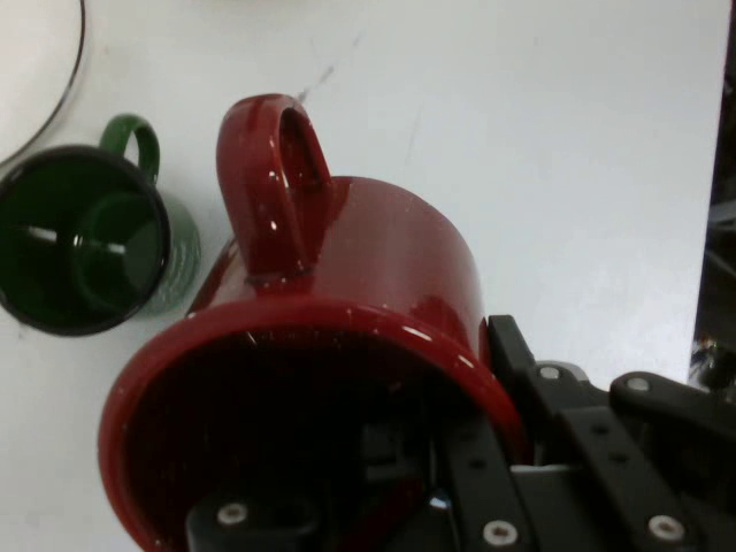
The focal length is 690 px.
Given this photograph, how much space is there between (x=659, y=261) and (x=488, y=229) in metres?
0.098

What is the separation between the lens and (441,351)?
13.0cm

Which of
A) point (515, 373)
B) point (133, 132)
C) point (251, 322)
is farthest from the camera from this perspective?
point (133, 132)

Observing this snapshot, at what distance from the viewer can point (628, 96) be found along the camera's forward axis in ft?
1.308

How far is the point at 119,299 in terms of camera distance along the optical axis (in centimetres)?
39.6

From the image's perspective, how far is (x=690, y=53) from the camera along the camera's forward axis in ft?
1.313

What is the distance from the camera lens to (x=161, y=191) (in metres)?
0.390

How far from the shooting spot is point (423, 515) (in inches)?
4.24

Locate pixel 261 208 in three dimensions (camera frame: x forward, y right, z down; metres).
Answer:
(0.129, -0.020, -0.012)

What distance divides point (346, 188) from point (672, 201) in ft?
0.875

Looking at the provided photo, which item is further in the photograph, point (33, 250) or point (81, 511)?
point (81, 511)

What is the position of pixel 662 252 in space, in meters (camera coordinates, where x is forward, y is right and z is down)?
(0.396, 0.166, -0.013)

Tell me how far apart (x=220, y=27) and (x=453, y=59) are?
135 millimetres

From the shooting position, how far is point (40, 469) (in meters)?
0.397

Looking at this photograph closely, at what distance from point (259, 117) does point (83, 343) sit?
0.304m

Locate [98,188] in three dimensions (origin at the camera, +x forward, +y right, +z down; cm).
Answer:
(36.9, -14.2, -4.6)

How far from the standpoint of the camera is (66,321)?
13.09 inches

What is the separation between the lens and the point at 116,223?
15.78 inches

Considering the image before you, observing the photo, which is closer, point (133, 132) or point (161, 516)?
point (161, 516)

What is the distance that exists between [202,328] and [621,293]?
0.318 m

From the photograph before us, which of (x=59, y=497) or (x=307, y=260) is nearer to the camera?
(x=307, y=260)

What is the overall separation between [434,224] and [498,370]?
0.046m

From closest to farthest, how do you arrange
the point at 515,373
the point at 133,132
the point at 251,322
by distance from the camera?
the point at 251,322 < the point at 515,373 < the point at 133,132
